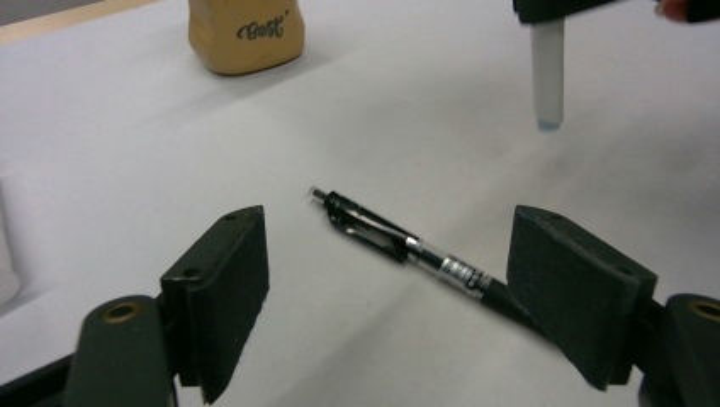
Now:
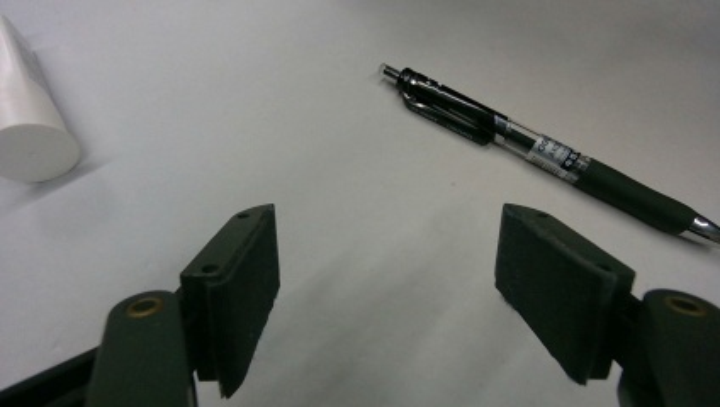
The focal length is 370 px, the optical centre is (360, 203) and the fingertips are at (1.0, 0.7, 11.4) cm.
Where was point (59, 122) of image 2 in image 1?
[5, 259]
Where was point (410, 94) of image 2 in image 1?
[335, 215]
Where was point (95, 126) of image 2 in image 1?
[43, 253]
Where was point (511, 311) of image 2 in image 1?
out of view
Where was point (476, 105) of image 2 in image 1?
[391, 228]
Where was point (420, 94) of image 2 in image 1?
[343, 215]
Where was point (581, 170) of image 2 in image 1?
[484, 288]
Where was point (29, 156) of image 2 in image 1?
out of view
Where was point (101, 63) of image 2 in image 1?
[59, 189]
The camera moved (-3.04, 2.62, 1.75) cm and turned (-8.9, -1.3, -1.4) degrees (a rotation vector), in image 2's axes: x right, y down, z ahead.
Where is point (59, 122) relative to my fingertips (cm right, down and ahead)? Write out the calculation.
Match in image 1: (5, 259)
Lens distortion: small
With the camera's turn undone = (5, 259) rotated by (8.9, 1.3, 1.4) degrees = (23, 192)
Disparity in y = 192 - 122 = 70 px
Pixels from centre = 192 - 203 = -11 px
Depth = (focal length * move down - pixels from centre * move ahead) / disparity = (370 * 2.62 - (-11) * 1.75) / 70 = (969.4 - (-19.25)) / 70 = 988.65 / 70 = 14.1 cm
Right of the camera = (x - centre x) * depth / focal length = (59 - 360) * 14.1 / 370 = -11.5 cm
Down from the camera = (y - centre y) * depth / focal length = (122 - 203) * 14.1 / 370 = -3.1 cm
Offset = (right, down, depth) - fingertips = (-11.5, -3.1, 14.1) - (1.0, 0.7, 11.4) = (-12.5, -3.8, 2.7) cm
Between the fingers? no
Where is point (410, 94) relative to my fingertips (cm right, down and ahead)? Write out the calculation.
Match in image 1: (335, 215)
Lens distortion: small
With the camera's turn undone = (335, 215) rotated by (8.9, 1.3, 1.4) degrees = (344, 157)
Disparity in x = 344 - 410 = -66 px
Pixels from centre = 344 - 360 = -16 px
Depth = (focal length * move right - pixels from centre * move ahead) / disparity = (370 * (-3.04) - (-16) * 1.75) / (-66) = (-1124.8 - (-28)) / (-66) = -1096.8 / (-66) = 16.6 cm
Right of the camera = (x - centre x) * depth / focal length = (410 - 360) * 16.6 / 370 = 2.2 cm
Down from the camera = (y - centre y) * depth / focal length = (94 - 203) * 16.6 / 370 = -4.9 cm
Offset = (right, down, depth) - fingertips = (2.2, -4.9, 16.6) - (1.0, 0.7, 11.4) = (1.2, -5.6, 5.2) cm
Between the fingers? no
